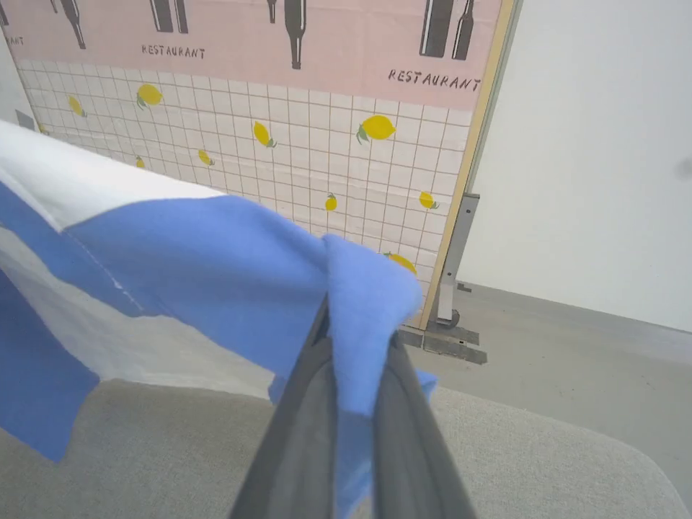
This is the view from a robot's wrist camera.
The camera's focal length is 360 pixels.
Operator: need distance the point at (556,200) to the point at (184,95)
In m, please.
Robot: Approx. 0.893 m
Operator: Which is the more distant of the point at (556,200) and the point at (453,94)?
Robot: The point at (556,200)
Operator: ok so the point at (237,60) and the point at (455,429), which one is further away from the camera in this shot
Robot: The point at (237,60)
Operator: Seen from the camera, which is farther off, the point at (184,95) or the point at (476,257)?
Robot: The point at (476,257)
Operator: depth of the point at (311,109)
In m, please.
Robot: Approx. 0.720 m
Operator: what is distance between the point at (476,257) and the point at (311,109)
In m, please.
Robot: Approx. 0.586 m
